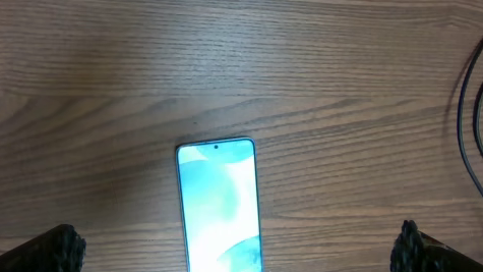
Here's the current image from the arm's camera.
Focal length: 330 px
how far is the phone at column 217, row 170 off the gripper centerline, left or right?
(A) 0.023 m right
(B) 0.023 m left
B

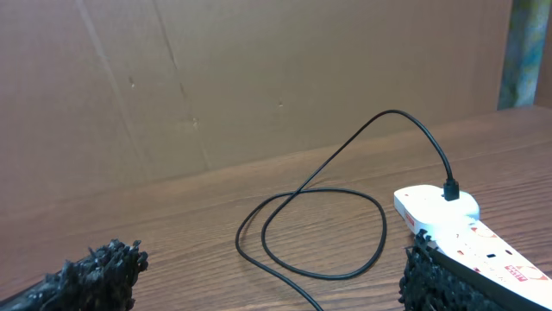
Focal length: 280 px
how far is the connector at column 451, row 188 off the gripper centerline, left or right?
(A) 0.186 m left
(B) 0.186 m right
B

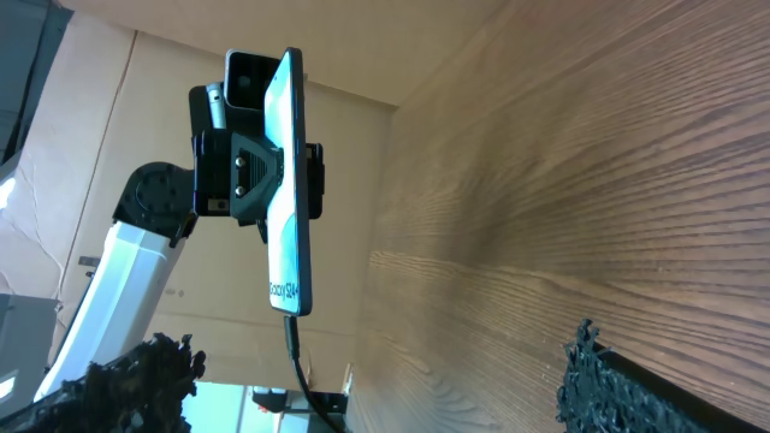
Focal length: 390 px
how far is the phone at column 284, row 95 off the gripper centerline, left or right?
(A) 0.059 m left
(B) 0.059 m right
A

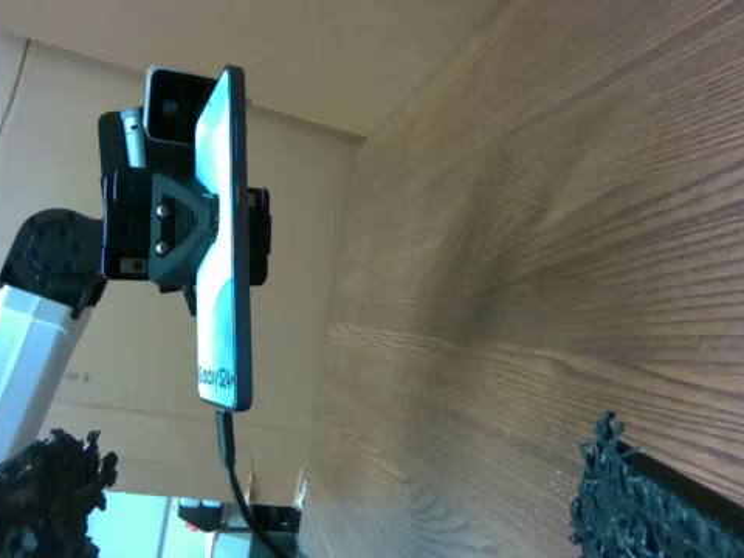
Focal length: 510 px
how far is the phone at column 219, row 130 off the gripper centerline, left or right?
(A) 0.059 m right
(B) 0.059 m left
B

